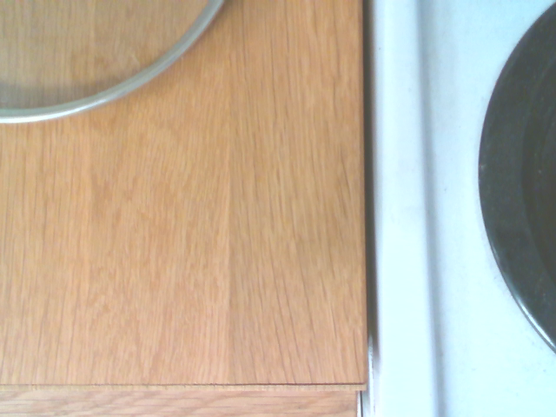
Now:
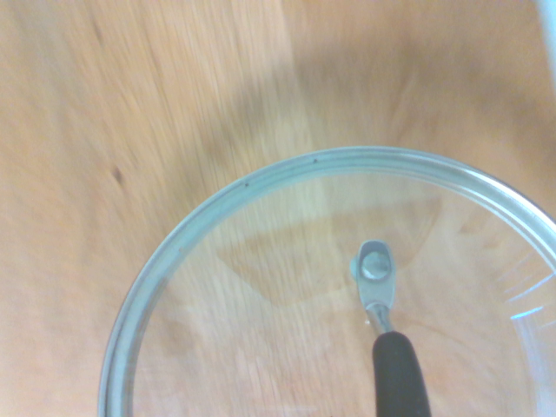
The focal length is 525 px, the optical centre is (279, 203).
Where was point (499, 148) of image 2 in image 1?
out of view
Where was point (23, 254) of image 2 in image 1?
out of view
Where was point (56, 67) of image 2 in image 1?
out of view
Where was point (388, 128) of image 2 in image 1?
out of view
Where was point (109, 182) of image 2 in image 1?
out of view
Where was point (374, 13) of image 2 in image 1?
out of view
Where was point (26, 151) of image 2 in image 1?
out of view
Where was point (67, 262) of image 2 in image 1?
out of view
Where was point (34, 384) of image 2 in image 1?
out of view
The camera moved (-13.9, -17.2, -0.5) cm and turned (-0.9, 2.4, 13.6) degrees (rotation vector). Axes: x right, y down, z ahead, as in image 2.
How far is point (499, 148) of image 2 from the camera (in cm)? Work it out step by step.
Match in image 1: out of view, so can't triangulate
Depth: about 20.9 cm
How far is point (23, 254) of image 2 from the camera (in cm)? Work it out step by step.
Match in image 1: out of view, so can't triangulate
Depth: about 20.9 cm
